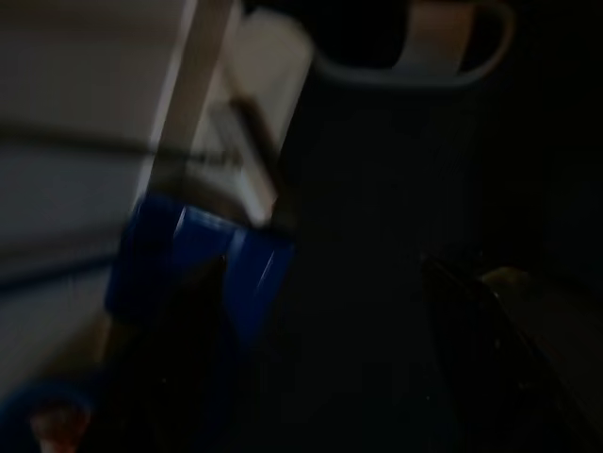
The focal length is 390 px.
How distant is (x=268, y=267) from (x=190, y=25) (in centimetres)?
48.5

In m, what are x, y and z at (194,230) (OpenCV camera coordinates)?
(-0.233, 0.011, 0.811)

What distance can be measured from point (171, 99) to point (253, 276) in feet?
1.290

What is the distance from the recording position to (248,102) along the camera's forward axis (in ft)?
2.464

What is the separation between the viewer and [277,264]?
2.714 feet

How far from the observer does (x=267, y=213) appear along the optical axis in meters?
0.727

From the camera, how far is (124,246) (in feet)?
2.527

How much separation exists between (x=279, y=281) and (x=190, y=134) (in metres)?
0.359

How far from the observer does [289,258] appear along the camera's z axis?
0.822 metres

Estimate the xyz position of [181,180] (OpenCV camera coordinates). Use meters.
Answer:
(-0.262, -0.095, 0.814)

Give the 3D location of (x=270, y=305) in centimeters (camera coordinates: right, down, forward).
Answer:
(-7.5, 17.6, 84.9)

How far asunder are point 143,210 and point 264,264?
10.53 inches

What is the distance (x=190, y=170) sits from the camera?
2.651 ft

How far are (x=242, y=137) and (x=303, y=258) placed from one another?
27.8 centimetres

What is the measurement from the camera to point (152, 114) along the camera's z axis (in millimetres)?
704

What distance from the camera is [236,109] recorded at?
70.0 cm

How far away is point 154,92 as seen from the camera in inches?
27.01
